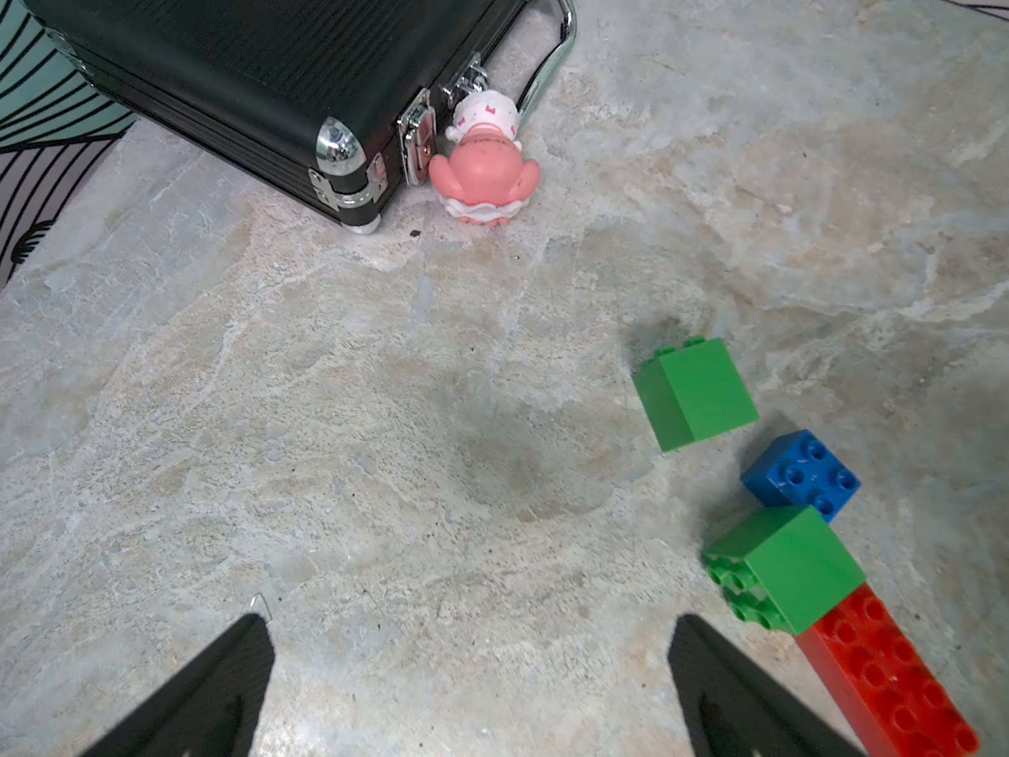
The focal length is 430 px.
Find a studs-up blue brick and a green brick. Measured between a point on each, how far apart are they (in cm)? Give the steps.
Studs-up blue brick: at (794, 474), depth ~ 19.2 cm
Green brick: at (786, 571), depth ~ 17.1 cm
Gap across the image ~ 3.8 cm
Depth gap = 19.2 - 17.1 = 2.1 cm
Straight-line distance = sqrt(gap across the image**2 + depth gap**2) = sqrt(3.8**2 + 2.1**2) = 4.3 cm
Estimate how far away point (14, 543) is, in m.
0.196
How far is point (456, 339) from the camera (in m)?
0.226
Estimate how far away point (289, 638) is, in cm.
18.7
